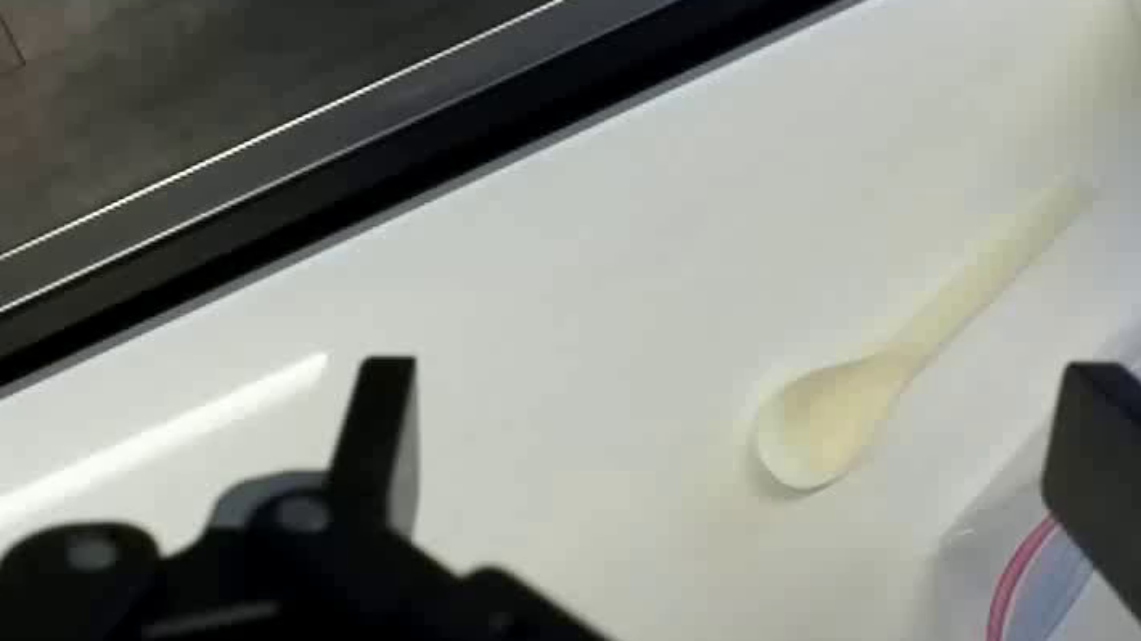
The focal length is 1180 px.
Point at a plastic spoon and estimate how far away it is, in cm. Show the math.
Position in the image: (818, 416)
Edges: (770, 472), (1056, 186)
Span in the image = sqrt((1056 - 770)**2 + (472 - 186)**2) = 404 px
True span ~ 13.5 cm
Depth = focal length * true span / span in the image = 1180 * 13.5 / 404 = 39.4 cm
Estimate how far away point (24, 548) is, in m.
0.108
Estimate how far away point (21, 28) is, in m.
1.154
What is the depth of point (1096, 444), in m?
0.148
